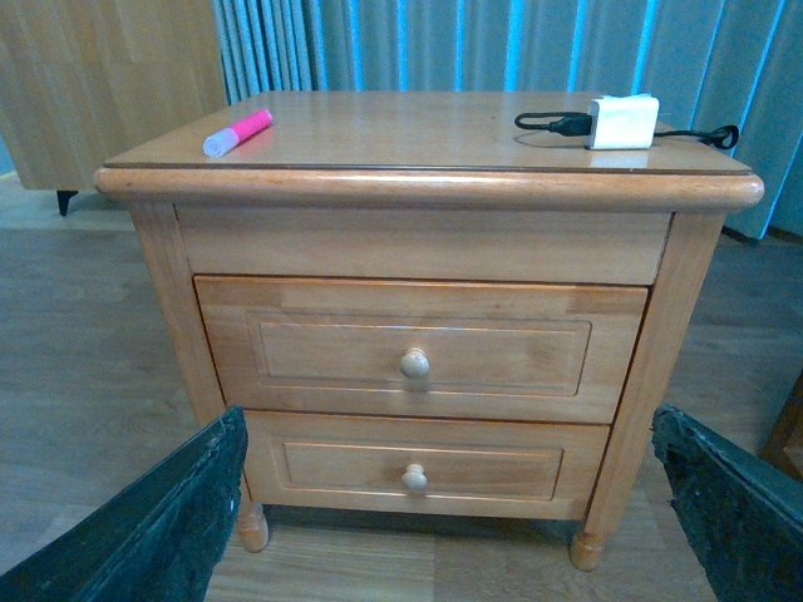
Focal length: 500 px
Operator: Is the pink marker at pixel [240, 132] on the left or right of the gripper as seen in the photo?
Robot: left
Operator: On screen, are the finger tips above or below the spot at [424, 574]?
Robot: above
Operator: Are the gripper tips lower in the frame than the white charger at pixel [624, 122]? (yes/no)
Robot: yes
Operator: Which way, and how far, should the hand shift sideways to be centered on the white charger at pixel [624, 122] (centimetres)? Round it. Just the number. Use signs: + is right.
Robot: 16
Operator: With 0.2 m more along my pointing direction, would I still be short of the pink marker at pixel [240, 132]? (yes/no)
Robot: yes
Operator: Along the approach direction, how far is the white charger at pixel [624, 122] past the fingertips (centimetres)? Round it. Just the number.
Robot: 32
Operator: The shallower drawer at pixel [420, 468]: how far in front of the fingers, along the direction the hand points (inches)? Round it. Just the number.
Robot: 11
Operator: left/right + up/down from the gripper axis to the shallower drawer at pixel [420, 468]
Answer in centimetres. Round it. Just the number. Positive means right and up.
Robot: 1, -33
